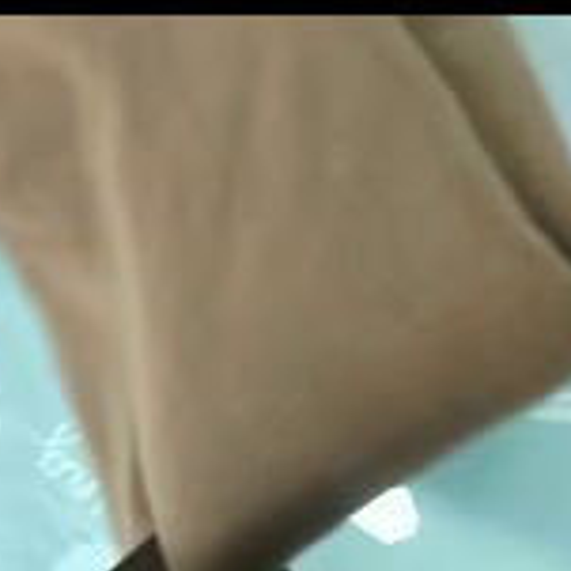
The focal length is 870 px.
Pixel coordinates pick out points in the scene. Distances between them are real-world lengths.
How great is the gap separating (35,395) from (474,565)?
0.704ft

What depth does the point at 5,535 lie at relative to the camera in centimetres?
43.5

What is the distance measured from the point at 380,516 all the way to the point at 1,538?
27.5 cm

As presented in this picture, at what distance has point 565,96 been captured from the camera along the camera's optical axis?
18.3 centimetres

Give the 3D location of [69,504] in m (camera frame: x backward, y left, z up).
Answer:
(-0.373, 0.096, -0.098)

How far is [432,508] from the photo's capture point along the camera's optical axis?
228mm

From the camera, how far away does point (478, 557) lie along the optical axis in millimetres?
222

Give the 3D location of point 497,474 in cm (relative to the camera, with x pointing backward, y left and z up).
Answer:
(-21.3, -5.1, -4.6)

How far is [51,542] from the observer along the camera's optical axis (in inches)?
15.67

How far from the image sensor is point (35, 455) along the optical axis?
15.11 inches

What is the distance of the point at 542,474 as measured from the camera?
0.671 feet

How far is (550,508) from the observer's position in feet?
0.673

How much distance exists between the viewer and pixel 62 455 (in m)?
0.365

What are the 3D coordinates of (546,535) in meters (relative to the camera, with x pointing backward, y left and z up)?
(-0.207, -0.061, -0.059)
